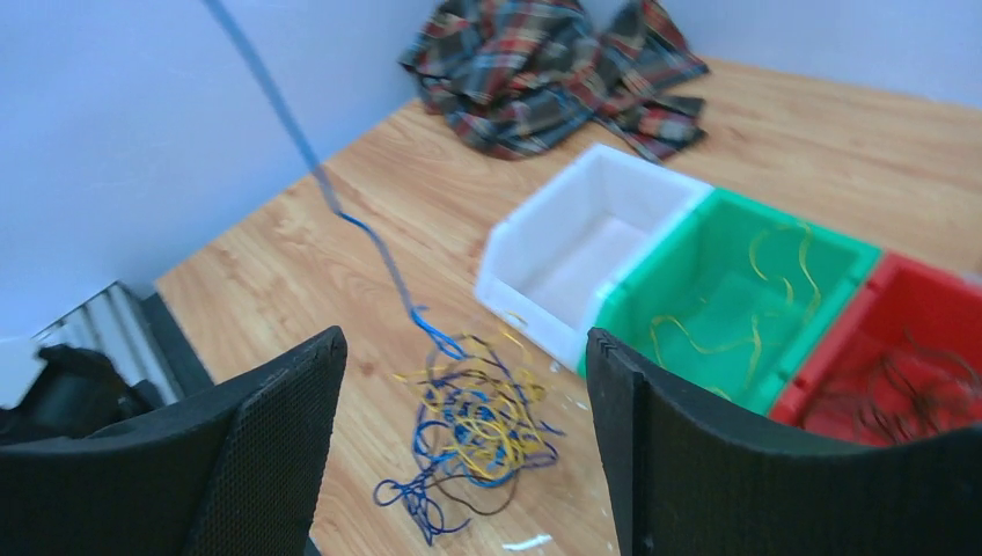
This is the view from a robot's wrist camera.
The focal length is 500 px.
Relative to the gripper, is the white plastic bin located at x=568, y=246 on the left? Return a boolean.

False

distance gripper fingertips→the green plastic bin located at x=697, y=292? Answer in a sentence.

The green plastic bin located at x=697, y=292 sits 33.4 centimetres from the gripper's fingertips.

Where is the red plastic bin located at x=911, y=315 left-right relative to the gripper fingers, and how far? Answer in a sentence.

The side offset from the fingertips to the red plastic bin located at x=911, y=315 works out to 28.5 centimetres to the right.

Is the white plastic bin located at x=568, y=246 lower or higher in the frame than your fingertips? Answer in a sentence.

The white plastic bin located at x=568, y=246 is higher in the frame.

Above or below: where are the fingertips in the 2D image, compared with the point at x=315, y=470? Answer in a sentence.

The fingertips appear above the point at x=315, y=470 in the 2D image.

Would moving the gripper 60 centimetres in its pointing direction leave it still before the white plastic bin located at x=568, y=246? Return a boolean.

False

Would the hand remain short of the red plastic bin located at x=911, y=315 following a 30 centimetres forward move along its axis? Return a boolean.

False

